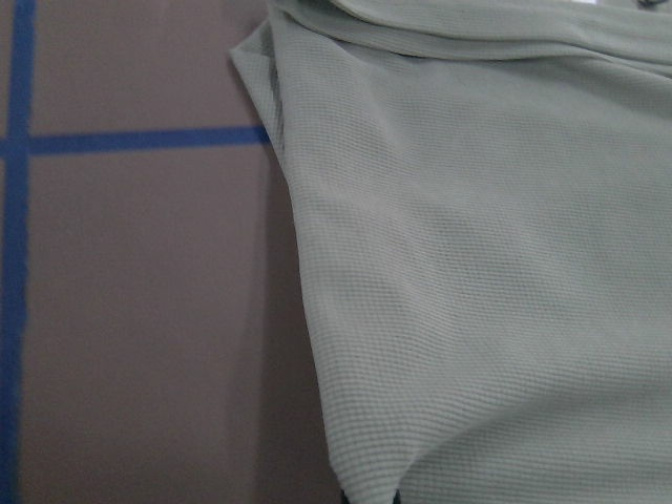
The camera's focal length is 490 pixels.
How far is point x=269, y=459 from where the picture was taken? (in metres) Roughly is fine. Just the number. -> 0.18
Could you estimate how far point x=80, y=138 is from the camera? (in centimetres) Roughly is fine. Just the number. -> 22
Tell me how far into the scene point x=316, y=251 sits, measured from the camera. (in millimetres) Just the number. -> 194
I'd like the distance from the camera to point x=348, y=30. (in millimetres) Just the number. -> 248
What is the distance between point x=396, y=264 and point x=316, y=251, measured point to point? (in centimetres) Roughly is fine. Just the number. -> 3
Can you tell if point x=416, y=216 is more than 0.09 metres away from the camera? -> yes
